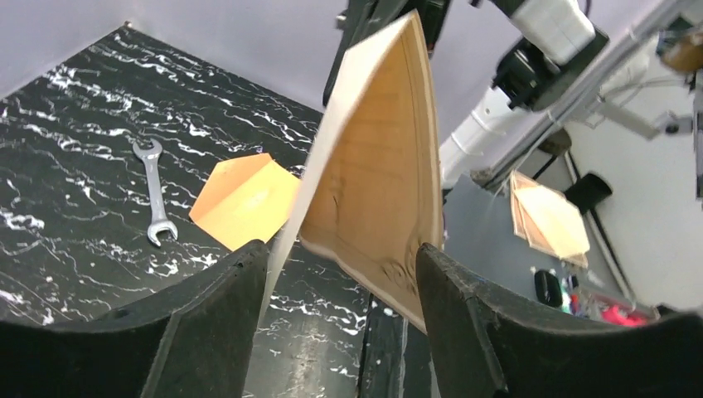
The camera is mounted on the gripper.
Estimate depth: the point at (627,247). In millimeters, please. 2292 millimeters
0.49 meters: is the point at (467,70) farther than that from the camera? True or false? True
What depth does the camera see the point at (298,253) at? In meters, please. 0.633 meters
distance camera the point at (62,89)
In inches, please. 25.8 inches
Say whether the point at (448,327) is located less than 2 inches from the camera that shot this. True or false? False
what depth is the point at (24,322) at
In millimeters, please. 426 millimeters
